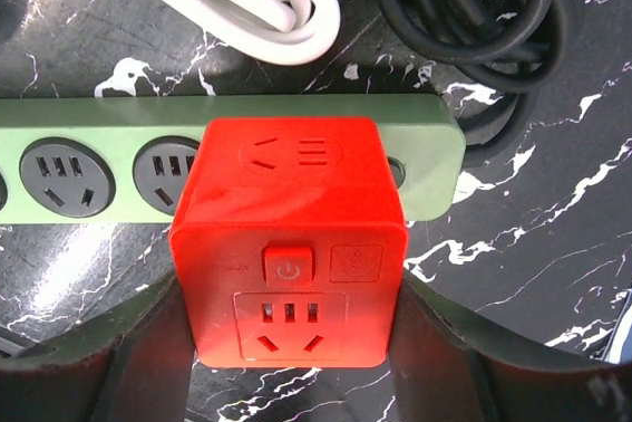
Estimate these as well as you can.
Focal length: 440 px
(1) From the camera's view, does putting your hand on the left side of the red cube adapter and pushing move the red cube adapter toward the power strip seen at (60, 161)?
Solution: no
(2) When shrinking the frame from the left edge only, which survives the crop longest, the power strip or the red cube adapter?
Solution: the red cube adapter
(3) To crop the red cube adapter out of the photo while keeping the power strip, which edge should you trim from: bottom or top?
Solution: bottom
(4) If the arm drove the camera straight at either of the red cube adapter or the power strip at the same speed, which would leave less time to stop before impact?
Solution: the red cube adapter
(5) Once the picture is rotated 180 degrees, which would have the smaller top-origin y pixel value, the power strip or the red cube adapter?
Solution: the red cube adapter
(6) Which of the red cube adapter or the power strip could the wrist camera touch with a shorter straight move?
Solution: the red cube adapter
